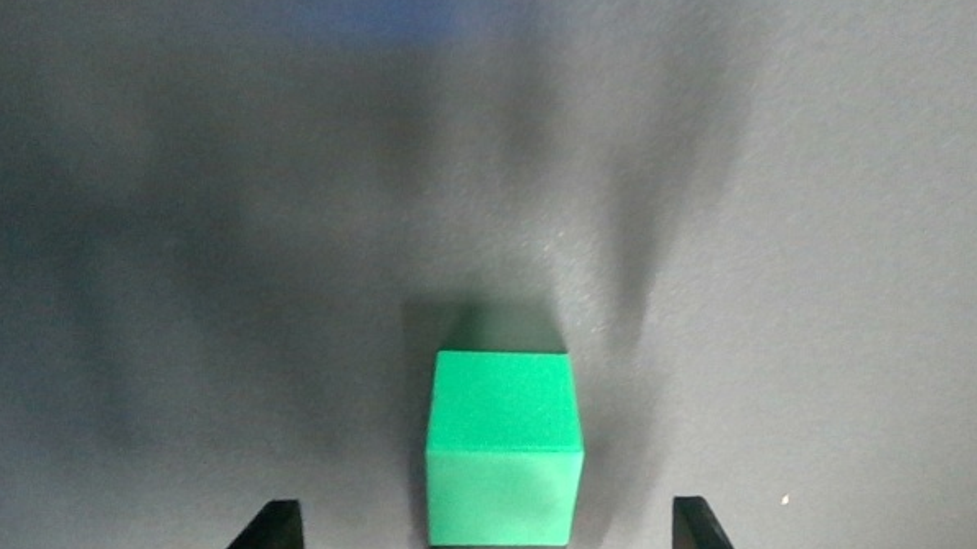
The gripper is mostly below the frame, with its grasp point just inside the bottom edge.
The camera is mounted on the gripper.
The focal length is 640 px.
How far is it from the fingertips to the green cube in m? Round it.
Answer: 0.04
